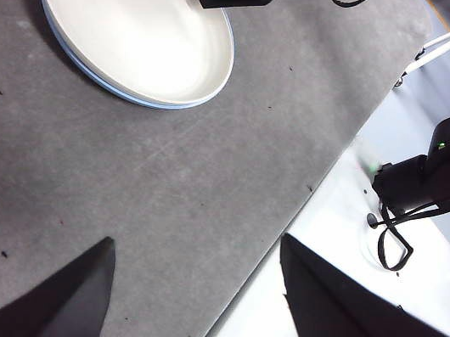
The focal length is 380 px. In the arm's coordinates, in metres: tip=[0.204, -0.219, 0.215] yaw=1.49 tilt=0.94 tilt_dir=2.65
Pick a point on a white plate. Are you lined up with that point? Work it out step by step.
White plate: at (126, 9)
Spot straight below the gripper: (71, 307)
Error right in the image ≈ 0.008 m
Error up in the image ≈ 0.276 m
Image right, in the arm's axes = (cos(yaw), sin(yaw)) = (cos(1.49), sin(1.49)) = (0.081, 0.997)
Image up, in the arm's axes = (-sin(yaw), cos(yaw)) = (-0.997, 0.081)
Move = error right × image right + error up × image up = 0.008 × (0.081, 0.997) + 0.276 × (-0.997, 0.081) = (-0.275, 0.030) m
New position = tip + move = (0.204, -0.219) + (-0.275, 0.030) = (-0.071, -0.189) m
Distance to move = √((-0.275)² + 0.030²) = 0.277 m
Lined up (within 0.02 m)? 0.277 ≥ 0.02, so no
